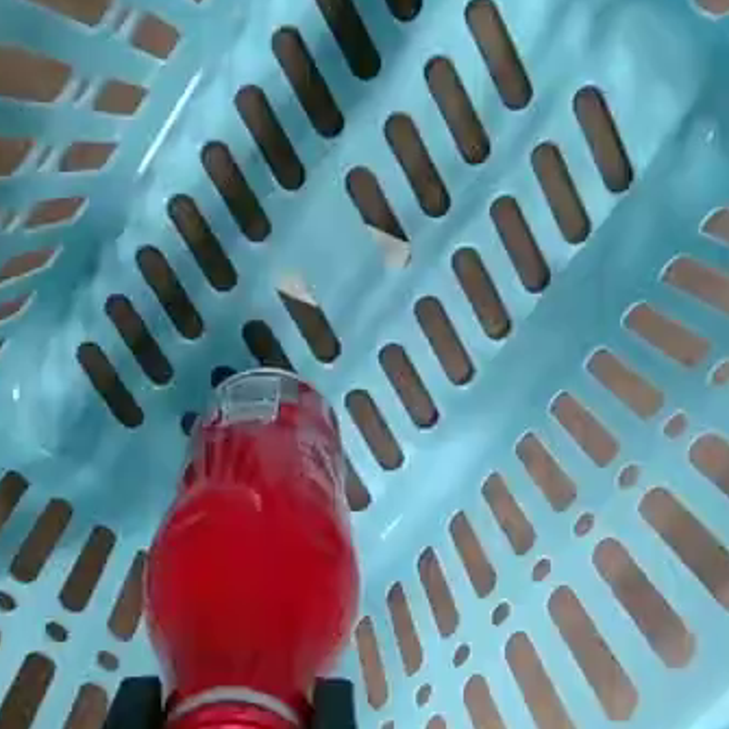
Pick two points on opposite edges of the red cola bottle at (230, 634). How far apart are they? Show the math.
Actual size ~ 3.8 cm
Opposite edges: (151, 634), (347, 634)
Size in pixels = 347 - 151 = 196 px
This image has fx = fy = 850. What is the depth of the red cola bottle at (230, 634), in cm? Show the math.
Distance from the camera = focal length * actual size / size in pixels = 850 * 3.8 / 196 = 16.5 cm
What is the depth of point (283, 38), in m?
0.28
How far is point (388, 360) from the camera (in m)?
0.32
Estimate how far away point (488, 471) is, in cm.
31.4
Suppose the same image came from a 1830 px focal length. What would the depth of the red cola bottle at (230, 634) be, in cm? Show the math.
Distance from the camera = focal length * actual size / size in pixels = 1830 * 3.8 / 196 = 35.5 cm
